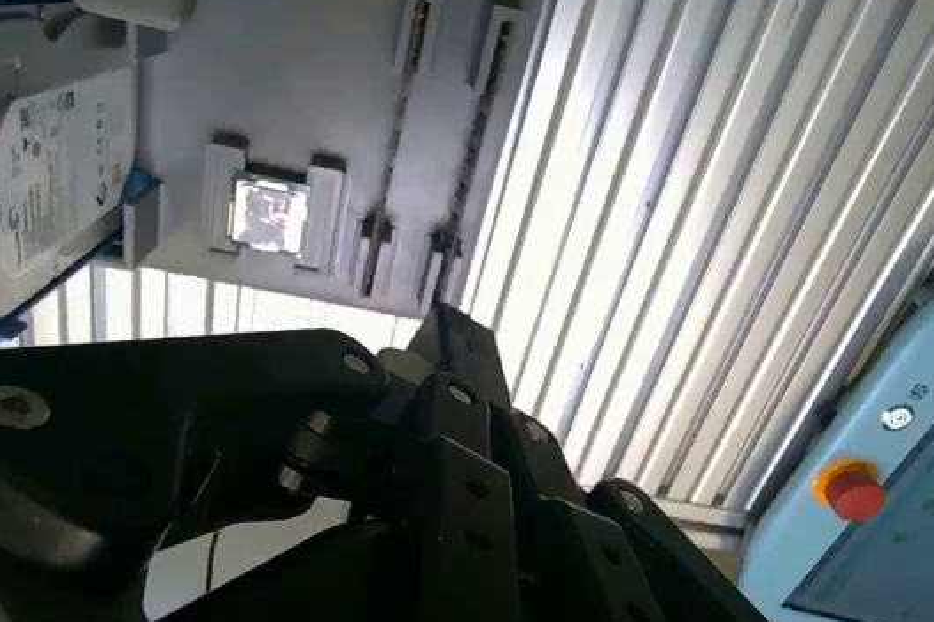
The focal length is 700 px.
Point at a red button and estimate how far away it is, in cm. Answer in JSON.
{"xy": [855, 497], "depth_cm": 39.4}
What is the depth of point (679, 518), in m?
0.465
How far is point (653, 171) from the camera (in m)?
0.349
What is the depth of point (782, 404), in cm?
42.0
